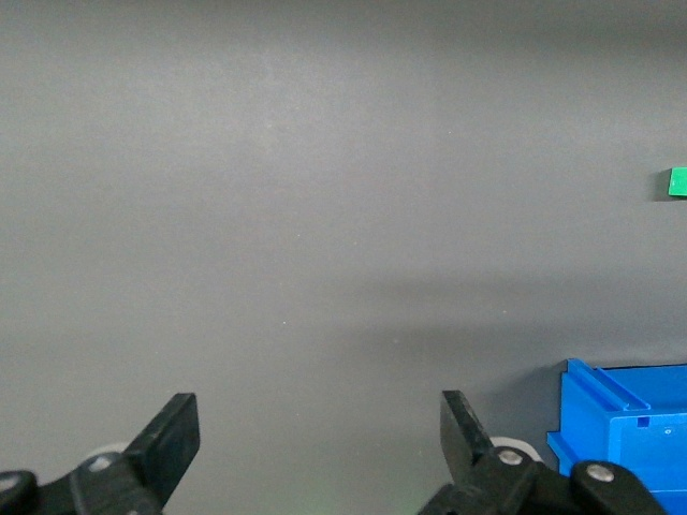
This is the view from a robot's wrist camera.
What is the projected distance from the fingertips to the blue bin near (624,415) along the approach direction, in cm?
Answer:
28.0 centimeters more.
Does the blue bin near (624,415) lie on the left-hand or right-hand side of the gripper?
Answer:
That's right.
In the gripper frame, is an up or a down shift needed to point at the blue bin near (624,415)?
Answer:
Move the gripper down.
